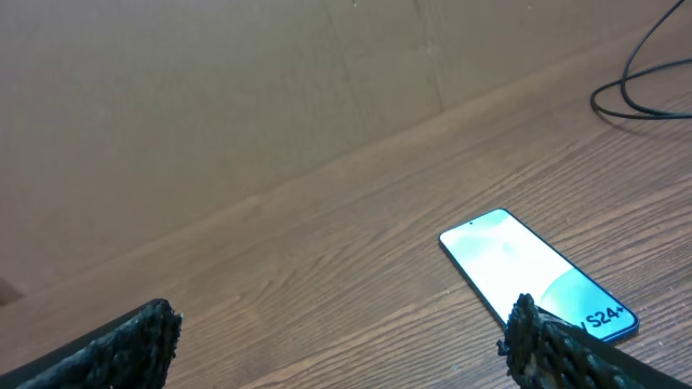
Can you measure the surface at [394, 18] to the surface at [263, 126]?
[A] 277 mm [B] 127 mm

[A] 277 mm

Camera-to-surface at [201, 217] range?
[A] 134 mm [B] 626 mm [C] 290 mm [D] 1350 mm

[B] 626 mm

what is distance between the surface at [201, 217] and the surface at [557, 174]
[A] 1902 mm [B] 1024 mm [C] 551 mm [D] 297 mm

[C] 551 mm

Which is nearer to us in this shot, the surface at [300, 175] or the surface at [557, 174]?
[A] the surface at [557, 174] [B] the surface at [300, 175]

[A] the surface at [557, 174]

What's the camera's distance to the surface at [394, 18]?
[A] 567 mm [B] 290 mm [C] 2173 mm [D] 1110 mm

[A] 567 mm

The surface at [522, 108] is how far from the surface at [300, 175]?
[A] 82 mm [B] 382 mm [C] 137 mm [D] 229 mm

[B] 382 mm

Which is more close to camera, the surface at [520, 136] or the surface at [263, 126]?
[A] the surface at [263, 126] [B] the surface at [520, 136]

[B] the surface at [520, 136]

